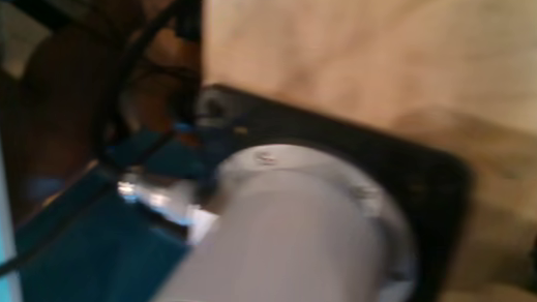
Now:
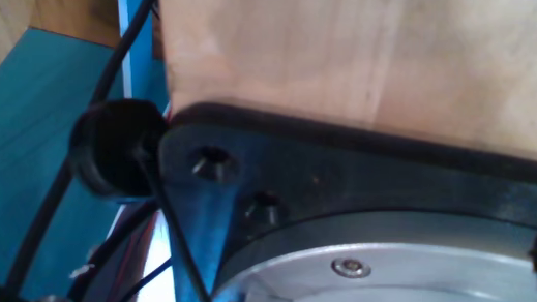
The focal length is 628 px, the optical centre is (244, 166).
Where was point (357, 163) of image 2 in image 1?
[268, 110]
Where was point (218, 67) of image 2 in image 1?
[222, 65]
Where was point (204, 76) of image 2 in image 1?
[217, 69]
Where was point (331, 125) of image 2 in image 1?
[262, 95]
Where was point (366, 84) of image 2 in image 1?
[273, 76]
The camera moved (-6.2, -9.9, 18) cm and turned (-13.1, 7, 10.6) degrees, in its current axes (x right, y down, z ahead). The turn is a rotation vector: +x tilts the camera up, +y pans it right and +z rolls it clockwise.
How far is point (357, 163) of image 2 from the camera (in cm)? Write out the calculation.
Match in image 1: (268, 110)
Lens distortion: small
Corrected for the turn = (268, 110) rotated by (13.1, -7, -10.6) degrees = (165, -37)
Disparity in y = -37 - 163 = -200 px
Pixels from centre = -37 - 166 = -203 px
Depth = (focal length * move down - pixels from centre * move ahead) / disparity = (628 * (-9.9) - (-203) * 18) / (-200) = (-6217.2 - (-3654)) / (-200) = -2563.2 / (-200) = 12.8 cm
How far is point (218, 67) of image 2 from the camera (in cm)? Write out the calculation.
Match in image 1: (222, 65)
Lens distortion: small
Corrected for the turn = (222, 65) rotated by (13.1, -7, -10.6) degrees = (107, -79)
Disparity in y = -79 - 67 = -146 px
Pixels from centre = -79 - 166 = -245 px
Depth = (focal length * move down - pixels from centre * move ahead) / disparity = (628 * (-9.9) - (-245) * 18) / (-146) = (-6217.2 - (-4410)) / (-146) = -1807.2 / (-146) = 12.4 cm
